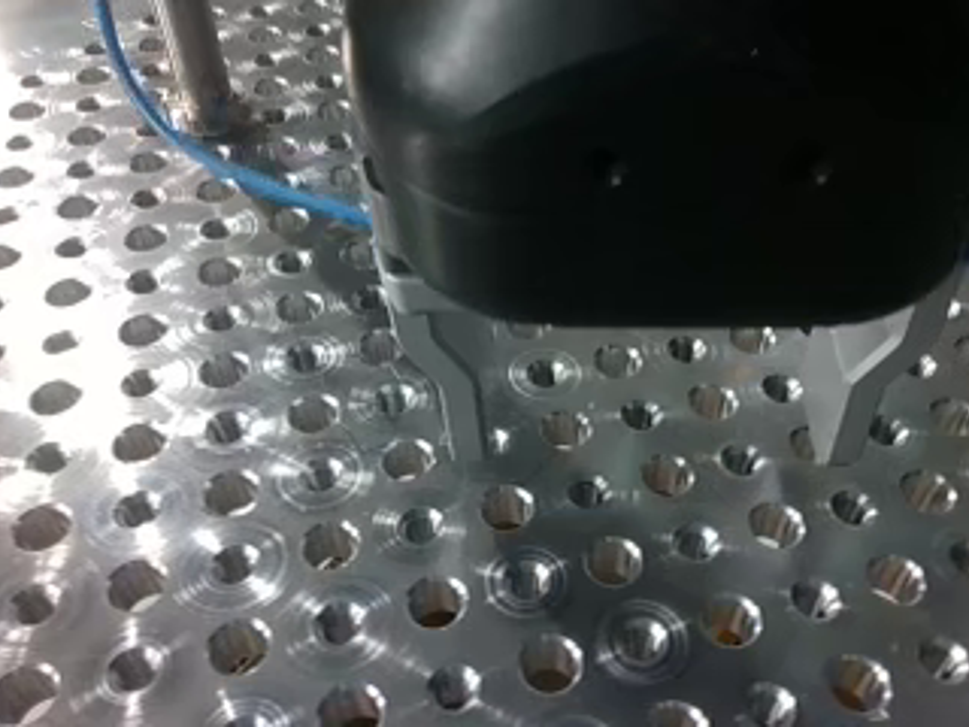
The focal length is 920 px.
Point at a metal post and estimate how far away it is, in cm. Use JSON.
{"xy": [210, 107], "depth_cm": 21.4}
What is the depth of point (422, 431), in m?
0.163
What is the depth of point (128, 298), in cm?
18.2
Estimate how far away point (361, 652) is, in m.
0.134
